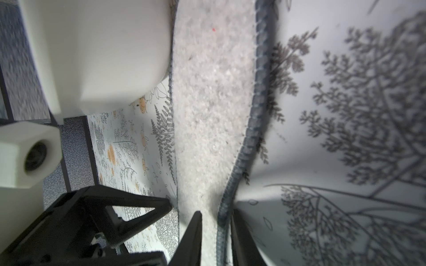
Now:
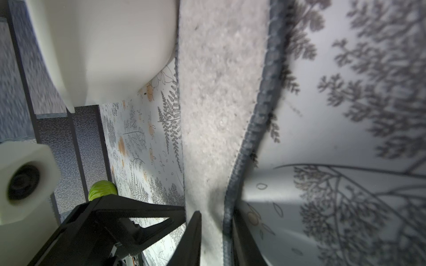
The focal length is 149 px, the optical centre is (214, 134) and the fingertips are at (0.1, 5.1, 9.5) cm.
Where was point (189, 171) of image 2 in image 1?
[183, 185]
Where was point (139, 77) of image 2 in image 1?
[133, 94]
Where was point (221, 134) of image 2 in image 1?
[214, 157]
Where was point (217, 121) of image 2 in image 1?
[210, 145]
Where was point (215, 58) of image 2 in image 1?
[208, 89]
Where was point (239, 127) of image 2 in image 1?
[230, 154]
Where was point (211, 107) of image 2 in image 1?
[204, 132]
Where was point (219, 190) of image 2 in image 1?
[212, 206]
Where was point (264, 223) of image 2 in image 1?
[255, 236]
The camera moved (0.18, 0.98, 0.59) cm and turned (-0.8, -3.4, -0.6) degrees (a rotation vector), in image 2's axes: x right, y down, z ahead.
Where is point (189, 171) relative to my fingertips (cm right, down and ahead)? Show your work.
In image 1: (183, 185)
Lens distortion: small, but non-square pixels can throw off triangulation
Estimated depth: about 11.8 cm
Right of the camera: about -2.0 cm
Down from the camera: about 2.7 cm
From the fingertips = (right, down, depth) - fingertips = (-2.0, 2.7, 11.8) - (0.1, 5.1, 9.5) = (-2.1, -2.4, 2.3) cm
Between the fingers? no
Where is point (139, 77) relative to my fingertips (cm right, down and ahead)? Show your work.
In image 1: (133, 94)
Lens distortion: small
Without the rotation = (133, 94) rotated by (0.8, 3.4, 0.6) degrees = (144, 92)
Shift in y = 92 - 77 = 15 px
Pixels from centre = 92 - 134 = -42 px
Depth = (focal length * move down - pixels from centre * move ahead) / shift = (149 * 0.98 - (-42) * 0.59) / 15 = (146.02 - (-24.78)) / 15 = 170.8 / 15 = 11.4 cm
Right of the camera: about -5.8 cm
Down from the camera: about -4.0 cm
From the fingertips = (right, down, depth) - fingertips = (-5.8, -4.0, 11.4) - (0.1, 5.1, 9.5) = (-5.9, -9.1, 1.9) cm
Between the fingers? no
